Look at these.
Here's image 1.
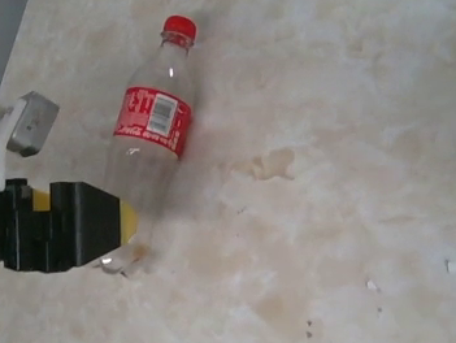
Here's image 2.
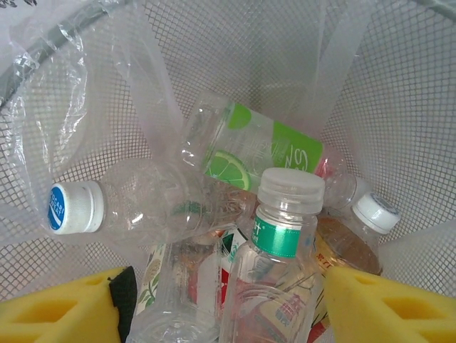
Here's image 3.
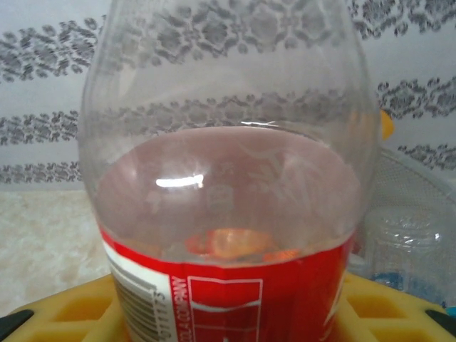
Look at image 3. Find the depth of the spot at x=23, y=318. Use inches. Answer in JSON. {"value_in": 2.4}
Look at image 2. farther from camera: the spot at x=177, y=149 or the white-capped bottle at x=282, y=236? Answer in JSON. {"value": "spot at x=177, y=149"}
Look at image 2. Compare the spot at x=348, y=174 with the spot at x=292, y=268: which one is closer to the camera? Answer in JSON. {"value": "spot at x=292, y=268"}
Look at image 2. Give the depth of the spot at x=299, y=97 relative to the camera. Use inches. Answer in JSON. {"value_in": 8.5}
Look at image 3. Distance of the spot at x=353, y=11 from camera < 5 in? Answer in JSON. {"value": false}
